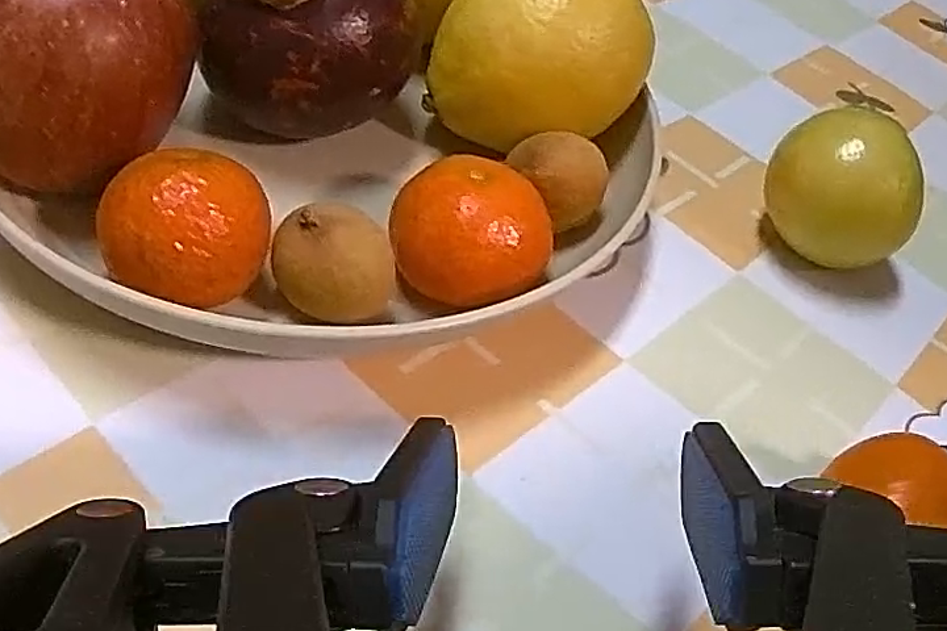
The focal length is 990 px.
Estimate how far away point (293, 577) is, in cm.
8.2
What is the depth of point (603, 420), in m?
0.217
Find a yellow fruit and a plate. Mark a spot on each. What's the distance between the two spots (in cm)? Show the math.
Yellow fruit: pixel (550, 36), depth ≈ 24.4 cm
Plate: pixel (359, 167), depth ≈ 25.0 cm
Offset across the image ≈ 5.9 cm
Depth offset = 25.0 − 24.4 = 0.6 cm
Straight-line distance = √(offset across the image² + depth offset²) = √(5.9² + 0.6²) = 5.9 cm
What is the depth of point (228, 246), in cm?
18.7
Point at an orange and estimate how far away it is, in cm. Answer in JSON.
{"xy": [184, 232], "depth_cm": 18.2}
